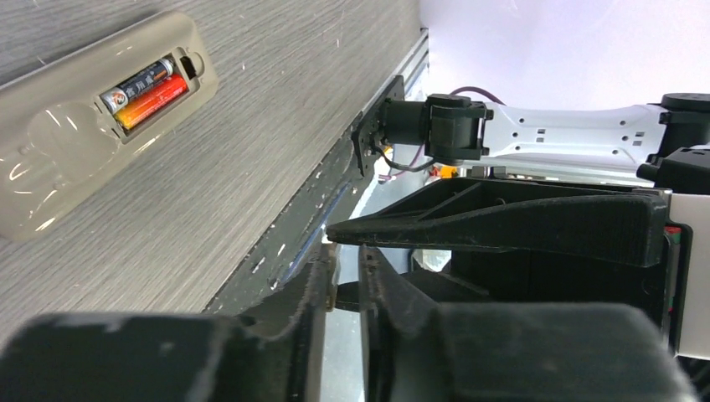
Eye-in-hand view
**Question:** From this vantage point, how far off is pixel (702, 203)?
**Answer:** ~0.124 m

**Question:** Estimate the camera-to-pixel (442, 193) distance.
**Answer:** ~0.191 m

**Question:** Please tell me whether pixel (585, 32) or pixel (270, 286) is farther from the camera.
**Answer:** pixel (585, 32)

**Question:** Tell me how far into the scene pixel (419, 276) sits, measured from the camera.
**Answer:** ~0.181 m

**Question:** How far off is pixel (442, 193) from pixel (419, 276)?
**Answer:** ~0.045 m

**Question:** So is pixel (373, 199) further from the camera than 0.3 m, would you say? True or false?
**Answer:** true

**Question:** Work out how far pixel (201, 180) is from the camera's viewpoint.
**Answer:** ~0.239 m

